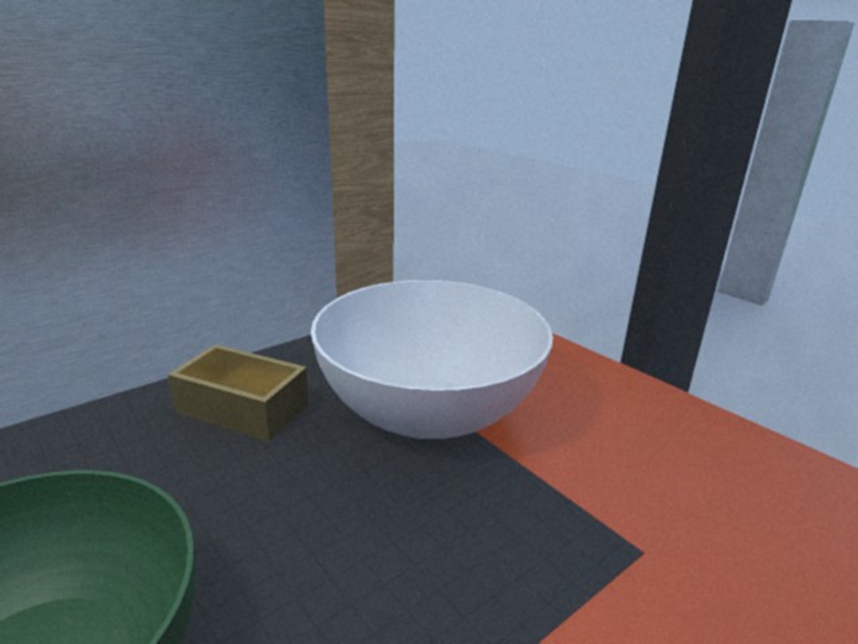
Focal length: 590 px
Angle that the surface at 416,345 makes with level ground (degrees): 49
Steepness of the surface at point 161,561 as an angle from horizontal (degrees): 52
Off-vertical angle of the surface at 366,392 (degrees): 10
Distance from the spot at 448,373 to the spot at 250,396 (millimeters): 183
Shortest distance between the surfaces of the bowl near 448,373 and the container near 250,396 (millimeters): 18
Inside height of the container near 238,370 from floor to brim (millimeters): 33
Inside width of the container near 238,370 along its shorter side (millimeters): 47
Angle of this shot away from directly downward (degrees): 64
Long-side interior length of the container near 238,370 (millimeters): 84
